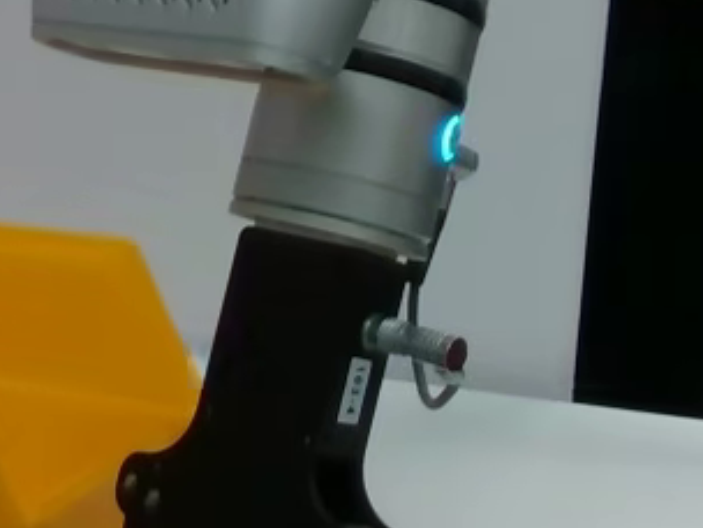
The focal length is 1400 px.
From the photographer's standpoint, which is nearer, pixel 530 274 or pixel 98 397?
pixel 98 397

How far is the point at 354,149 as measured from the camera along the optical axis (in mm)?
343

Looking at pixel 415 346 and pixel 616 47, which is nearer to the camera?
pixel 415 346

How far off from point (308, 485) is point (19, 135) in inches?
22.27

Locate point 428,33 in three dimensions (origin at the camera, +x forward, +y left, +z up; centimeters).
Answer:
(34.7, -1.9, 5.7)

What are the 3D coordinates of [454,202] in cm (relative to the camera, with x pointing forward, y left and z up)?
(82.2, -5.9, 3.6)

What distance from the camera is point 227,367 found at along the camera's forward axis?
1.169ft

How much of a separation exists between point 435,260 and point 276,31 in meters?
0.54

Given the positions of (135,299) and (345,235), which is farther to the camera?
(135,299)

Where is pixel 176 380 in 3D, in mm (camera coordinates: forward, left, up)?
(529, 66, -44)

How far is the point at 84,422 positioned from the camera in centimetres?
53.5

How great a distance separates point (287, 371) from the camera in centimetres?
35.0

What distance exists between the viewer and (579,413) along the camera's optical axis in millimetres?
789

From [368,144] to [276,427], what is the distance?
7.4 centimetres

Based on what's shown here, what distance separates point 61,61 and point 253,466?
21.53 inches

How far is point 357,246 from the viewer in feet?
1.14

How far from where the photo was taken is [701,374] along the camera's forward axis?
1.45 metres

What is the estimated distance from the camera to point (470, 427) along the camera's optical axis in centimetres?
74.6

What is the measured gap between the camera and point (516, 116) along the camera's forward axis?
0.81 m

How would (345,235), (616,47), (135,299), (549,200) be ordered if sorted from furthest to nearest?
(616,47)
(549,200)
(135,299)
(345,235)

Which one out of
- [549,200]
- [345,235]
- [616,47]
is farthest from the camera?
[616,47]

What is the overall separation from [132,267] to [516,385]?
361 millimetres

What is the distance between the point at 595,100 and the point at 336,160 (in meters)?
0.48
